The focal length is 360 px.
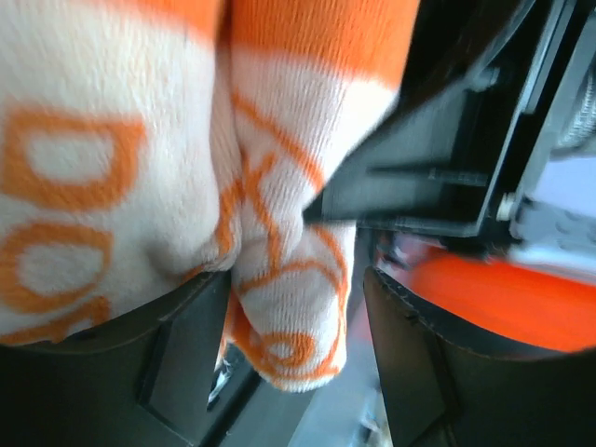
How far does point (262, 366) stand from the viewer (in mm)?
150

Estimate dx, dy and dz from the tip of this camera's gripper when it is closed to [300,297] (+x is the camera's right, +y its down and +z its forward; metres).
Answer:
(0.002, 0.007, -0.012)

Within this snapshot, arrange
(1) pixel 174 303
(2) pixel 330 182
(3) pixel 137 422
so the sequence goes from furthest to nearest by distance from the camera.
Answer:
(2) pixel 330 182 > (1) pixel 174 303 > (3) pixel 137 422

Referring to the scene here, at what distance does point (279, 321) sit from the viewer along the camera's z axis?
0.448 feet

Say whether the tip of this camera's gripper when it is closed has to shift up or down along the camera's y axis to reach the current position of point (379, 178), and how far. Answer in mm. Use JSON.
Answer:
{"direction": "up", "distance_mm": 39}

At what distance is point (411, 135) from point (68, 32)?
0.365 ft

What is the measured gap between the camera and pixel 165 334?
0.080 m

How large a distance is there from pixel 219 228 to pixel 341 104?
5.6cm

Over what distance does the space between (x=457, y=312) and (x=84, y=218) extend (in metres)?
0.694

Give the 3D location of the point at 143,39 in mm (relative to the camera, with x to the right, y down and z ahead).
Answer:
(-35, -42, 80)

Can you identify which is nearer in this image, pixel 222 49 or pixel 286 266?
pixel 222 49

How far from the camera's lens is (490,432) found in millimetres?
59

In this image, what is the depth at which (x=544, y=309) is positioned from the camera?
2.081ft

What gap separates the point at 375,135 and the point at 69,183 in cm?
10.0

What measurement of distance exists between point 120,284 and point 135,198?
1.31 inches

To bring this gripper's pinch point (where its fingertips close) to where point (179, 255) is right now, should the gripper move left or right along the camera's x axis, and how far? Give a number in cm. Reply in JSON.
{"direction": "left", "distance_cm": 3.6}

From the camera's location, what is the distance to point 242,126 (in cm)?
11.8

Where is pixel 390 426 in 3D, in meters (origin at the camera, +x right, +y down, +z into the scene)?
(0.027, 0.059, 0.107)

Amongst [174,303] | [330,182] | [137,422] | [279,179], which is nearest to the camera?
[137,422]

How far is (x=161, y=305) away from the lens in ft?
0.311

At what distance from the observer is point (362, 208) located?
0.148 m

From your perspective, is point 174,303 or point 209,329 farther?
point 209,329

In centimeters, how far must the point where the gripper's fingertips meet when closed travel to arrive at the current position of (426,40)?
11.6

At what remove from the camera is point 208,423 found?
0.210 meters

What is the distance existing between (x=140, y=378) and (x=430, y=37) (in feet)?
0.548

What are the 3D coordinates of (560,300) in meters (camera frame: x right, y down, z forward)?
(0.460, 0.129, 0.633)

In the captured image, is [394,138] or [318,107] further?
[394,138]
